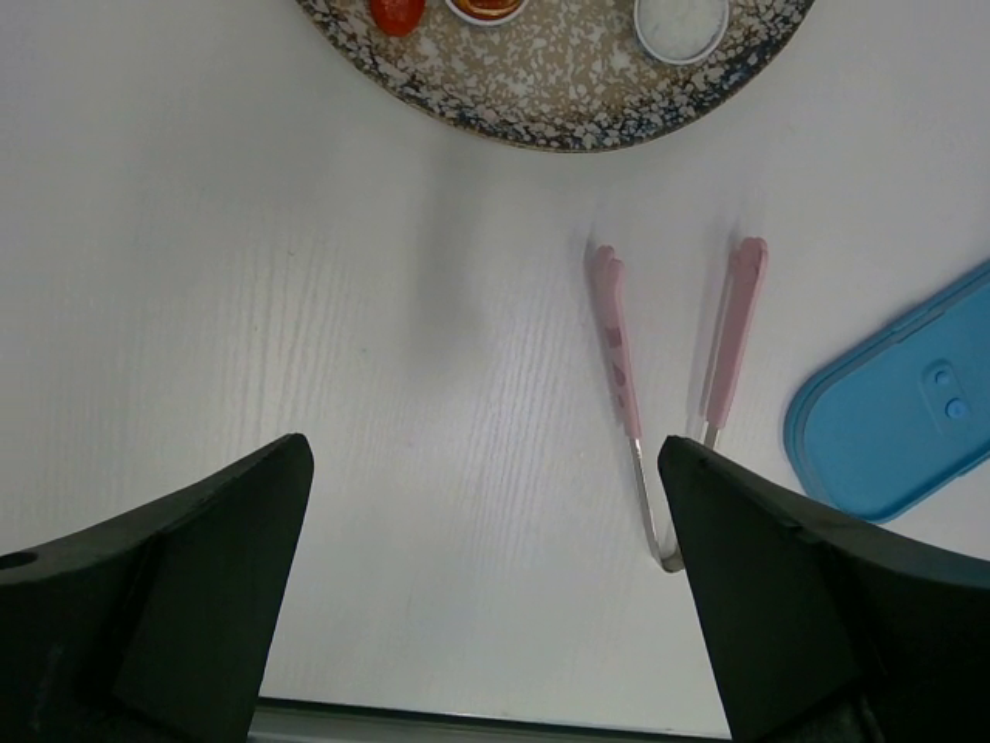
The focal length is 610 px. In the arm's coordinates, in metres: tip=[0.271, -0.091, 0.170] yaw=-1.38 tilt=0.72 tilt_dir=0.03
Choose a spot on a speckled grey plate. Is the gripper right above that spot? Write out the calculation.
Speckled grey plate: pixel (573, 93)
Where the gripper would land: (448, 366)
Offset right in the image ~ 0.057 m
Offset up in the image ~ 0.131 m
Image right, in the arm's axes = (cos(yaw), sin(yaw)) = (cos(-1.38), sin(-1.38)) = (0.190, -0.982)
Image up, in the arm's axes = (-sin(yaw), cos(yaw)) = (0.982, 0.190)
Move = offset right * image right + offset up * image up = 0.057 * (0.190, -0.982) + 0.131 * (0.982, 0.190) = (0.139, -0.031) m
Target = tip + move = (0.271, -0.091) + (0.139, -0.031) = (0.410, -0.122) m
Distance to move = sqrt(0.139**2 + (-0.031)**2) = 0.142 m
Lined up (within 0.02 m)? 0.142 >= 0.02, so no
